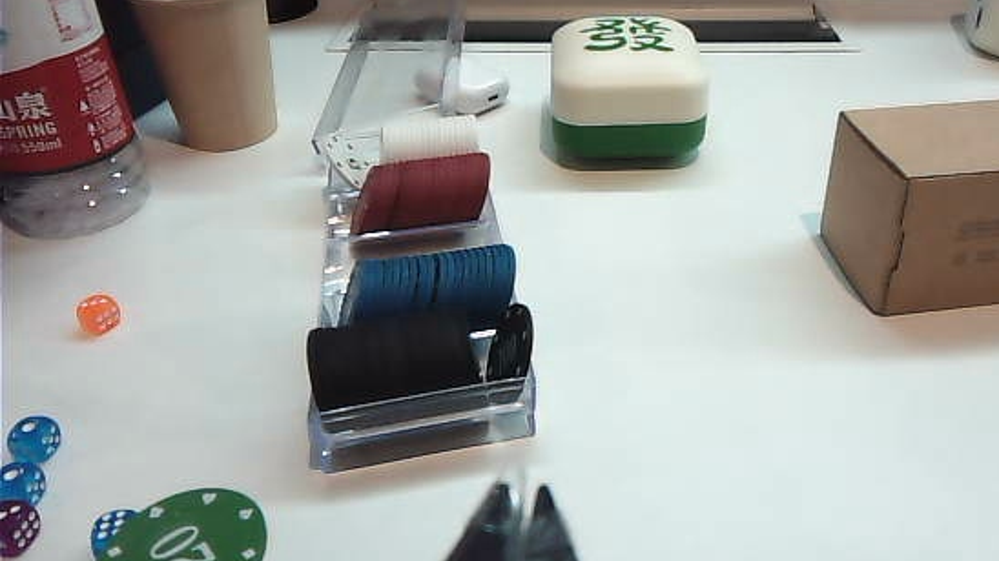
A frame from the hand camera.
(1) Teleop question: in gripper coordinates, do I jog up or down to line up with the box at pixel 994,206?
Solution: Down
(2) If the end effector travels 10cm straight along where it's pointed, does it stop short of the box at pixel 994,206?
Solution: Yes
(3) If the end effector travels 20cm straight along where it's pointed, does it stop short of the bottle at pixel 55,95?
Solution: Yes
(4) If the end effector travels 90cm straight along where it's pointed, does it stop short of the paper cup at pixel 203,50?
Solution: No
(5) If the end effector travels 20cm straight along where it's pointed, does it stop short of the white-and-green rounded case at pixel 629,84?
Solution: Yes
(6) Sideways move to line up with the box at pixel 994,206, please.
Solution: 6.5in to the right
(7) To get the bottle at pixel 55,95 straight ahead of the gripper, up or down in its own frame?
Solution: Down
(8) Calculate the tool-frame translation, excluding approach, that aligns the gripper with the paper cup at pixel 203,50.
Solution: 8.1in to the left, 2.8in down
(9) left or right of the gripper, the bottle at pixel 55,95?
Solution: Left
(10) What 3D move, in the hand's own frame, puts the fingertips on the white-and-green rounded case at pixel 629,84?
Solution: 0.9in to the right, 3.3in down, 13.4in forward
